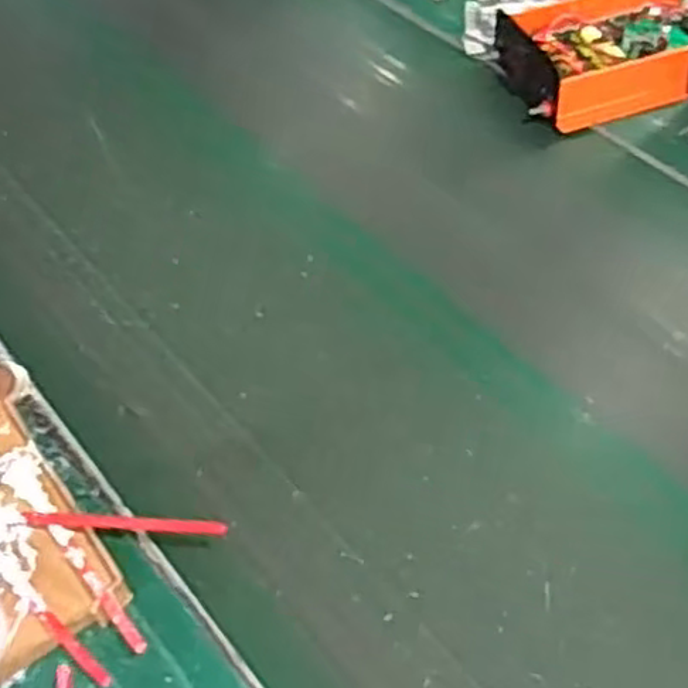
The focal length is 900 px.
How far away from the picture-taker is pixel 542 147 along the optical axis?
4.048 ft

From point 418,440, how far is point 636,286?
1.515 ft

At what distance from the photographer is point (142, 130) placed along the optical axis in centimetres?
130.8

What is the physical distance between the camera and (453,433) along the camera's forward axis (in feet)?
2.958

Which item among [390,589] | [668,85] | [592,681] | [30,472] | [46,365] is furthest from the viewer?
[668,85]

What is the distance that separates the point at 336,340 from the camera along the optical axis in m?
0.990

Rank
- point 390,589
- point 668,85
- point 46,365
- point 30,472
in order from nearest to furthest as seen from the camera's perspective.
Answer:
point 390,589, point 30,472, point 46,365, point 668,85

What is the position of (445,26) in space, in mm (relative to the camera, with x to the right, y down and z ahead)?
(161, -495, 1409)

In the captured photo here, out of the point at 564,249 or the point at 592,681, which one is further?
the point at 564,249

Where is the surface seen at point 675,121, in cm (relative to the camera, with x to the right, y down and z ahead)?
(45.7, -30.6, 120.5)

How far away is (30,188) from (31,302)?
211mm

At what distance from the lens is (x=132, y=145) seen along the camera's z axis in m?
1.290

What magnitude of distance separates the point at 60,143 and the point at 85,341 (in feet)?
1.212

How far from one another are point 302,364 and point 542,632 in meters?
0.376

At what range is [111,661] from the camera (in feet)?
2.556

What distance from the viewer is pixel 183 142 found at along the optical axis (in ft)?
4.344

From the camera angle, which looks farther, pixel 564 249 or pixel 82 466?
pixel 564 249

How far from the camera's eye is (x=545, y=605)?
2.575 feet

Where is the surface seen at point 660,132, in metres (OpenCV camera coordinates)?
(0.432, -0.288, 1.198)

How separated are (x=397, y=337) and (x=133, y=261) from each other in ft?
1.224

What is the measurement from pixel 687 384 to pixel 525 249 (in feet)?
0.949

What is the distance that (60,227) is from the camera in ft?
3.880

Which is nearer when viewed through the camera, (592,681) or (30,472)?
(592,681)
